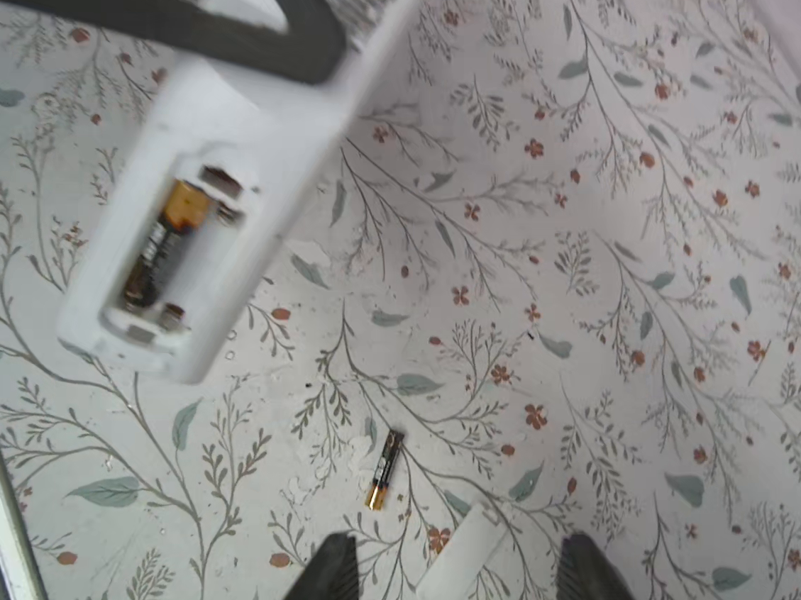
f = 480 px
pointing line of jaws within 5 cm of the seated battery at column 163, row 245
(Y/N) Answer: N
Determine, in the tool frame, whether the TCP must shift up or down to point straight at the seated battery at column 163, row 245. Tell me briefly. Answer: Shift up.
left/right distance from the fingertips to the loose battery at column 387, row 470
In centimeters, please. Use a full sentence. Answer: Centering the tool tip on the loose battery at column 387, row 470 calls for a sideways translation of 4.2 cm to the left.
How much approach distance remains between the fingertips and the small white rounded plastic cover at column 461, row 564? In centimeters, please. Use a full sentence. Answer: For the fingertips to be even with the small white rounded plastic cover at column 461, row 564, the arm must advance 12.6 cm.
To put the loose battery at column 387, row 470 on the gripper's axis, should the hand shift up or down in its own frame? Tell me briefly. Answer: Shift down.
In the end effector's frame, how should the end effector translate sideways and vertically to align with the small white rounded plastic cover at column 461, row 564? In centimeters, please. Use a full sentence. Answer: Move the gripper 0.4 cm to the right and 18.2 cm down.
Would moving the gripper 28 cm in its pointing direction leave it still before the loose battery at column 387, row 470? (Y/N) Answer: N
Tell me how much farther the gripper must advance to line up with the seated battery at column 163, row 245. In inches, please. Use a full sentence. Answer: In the pointing direction, the distance still to close between the jaws and the seated battery at column 163, row 245 is 3.0 in.
